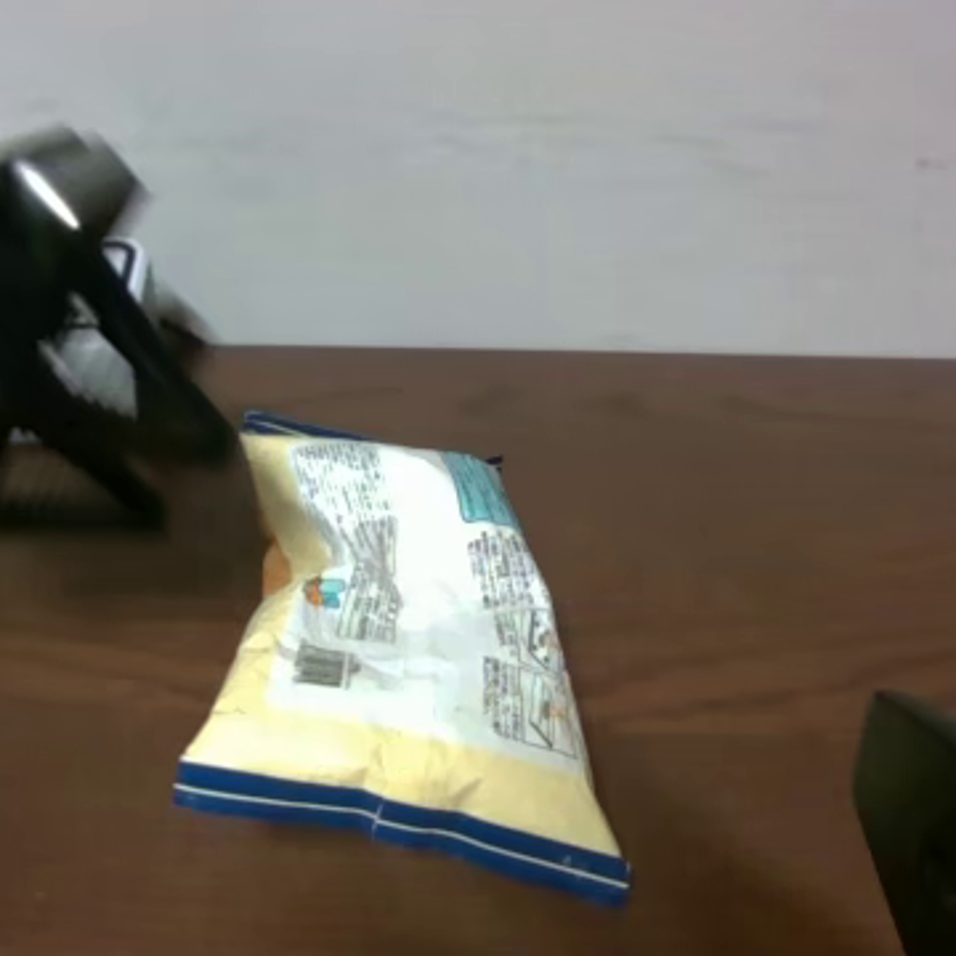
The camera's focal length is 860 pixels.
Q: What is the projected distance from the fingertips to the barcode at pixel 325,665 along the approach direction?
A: Still 147 millimeters.
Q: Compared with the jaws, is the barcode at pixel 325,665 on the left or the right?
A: The barcode at pixel 325,665? left.
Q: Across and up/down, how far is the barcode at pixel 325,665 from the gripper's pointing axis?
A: It's 23 millimeters to the left and 94 millimeters down in the gripper's frame.
